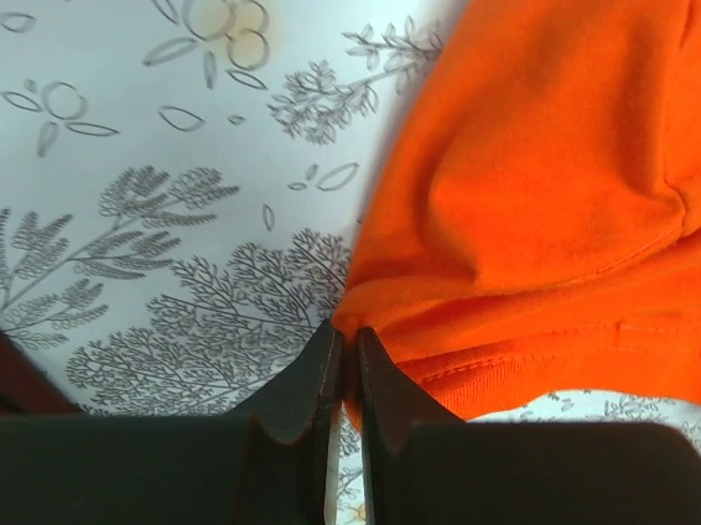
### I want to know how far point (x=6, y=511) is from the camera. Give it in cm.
3.0 cm

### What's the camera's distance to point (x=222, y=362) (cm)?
15.5 cm

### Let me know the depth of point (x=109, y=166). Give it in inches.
4.5 in

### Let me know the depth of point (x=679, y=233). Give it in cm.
13.1 cm

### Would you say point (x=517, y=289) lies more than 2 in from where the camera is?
Yes

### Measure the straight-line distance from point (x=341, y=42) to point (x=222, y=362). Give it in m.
0.102 m

